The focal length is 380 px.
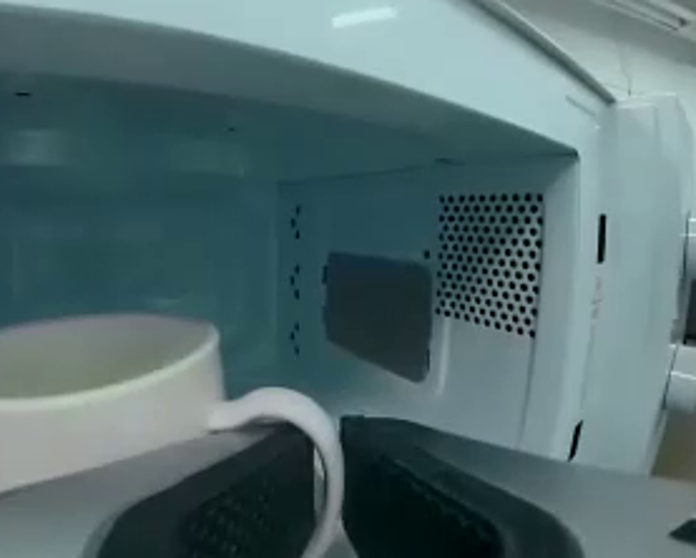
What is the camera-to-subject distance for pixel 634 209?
0.153 m

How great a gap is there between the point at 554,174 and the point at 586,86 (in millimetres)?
42

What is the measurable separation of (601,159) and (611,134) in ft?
0.043

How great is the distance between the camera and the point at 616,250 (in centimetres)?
15.9

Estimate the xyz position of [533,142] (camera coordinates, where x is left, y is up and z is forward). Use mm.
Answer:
(-69, 49, 126)

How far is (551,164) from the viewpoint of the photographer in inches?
5.68

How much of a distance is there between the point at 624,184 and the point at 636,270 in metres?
0.042

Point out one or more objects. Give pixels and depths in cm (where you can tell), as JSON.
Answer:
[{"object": "perforated side wall", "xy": [493, 257], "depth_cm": 17.5}, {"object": "white cup", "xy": [69, 395]}]

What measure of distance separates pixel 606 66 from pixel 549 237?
3726 mm

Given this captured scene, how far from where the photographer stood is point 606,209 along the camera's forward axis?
0.509 feet

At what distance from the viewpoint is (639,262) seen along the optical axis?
15.9 cm

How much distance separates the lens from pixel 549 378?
159 mm

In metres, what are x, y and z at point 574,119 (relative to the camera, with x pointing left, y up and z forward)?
(-0.090, 0.061, 0.130)

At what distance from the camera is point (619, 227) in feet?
0.513

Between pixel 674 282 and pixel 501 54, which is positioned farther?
pixel 674 282

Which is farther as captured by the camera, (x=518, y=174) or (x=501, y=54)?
(x=518, y=174)

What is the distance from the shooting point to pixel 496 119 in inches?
4.08
